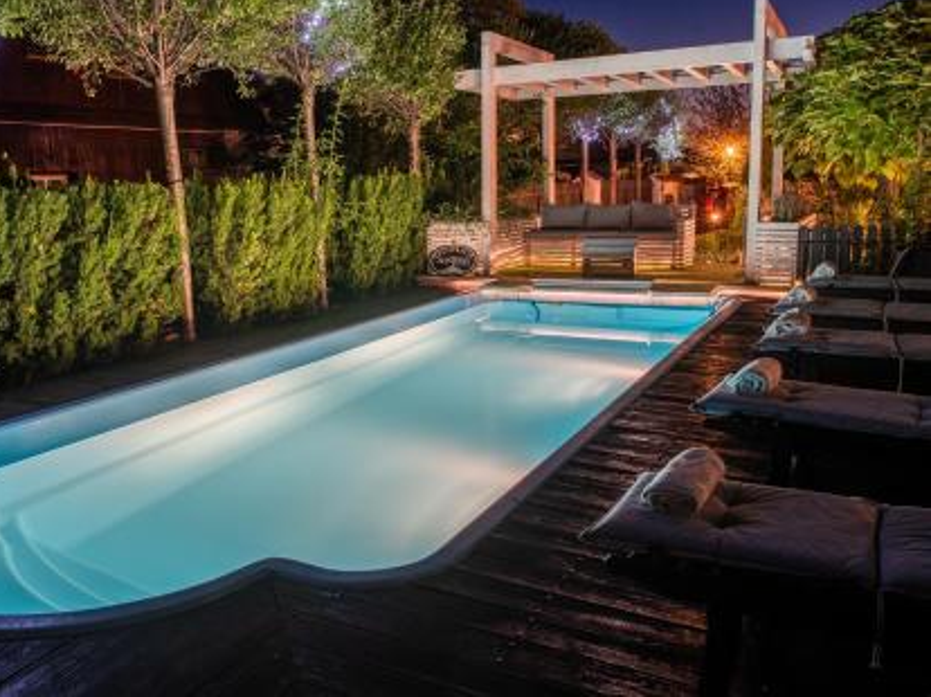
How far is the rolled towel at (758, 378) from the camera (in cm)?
464.1
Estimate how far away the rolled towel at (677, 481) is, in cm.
302.3
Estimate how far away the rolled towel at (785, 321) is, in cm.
639.1
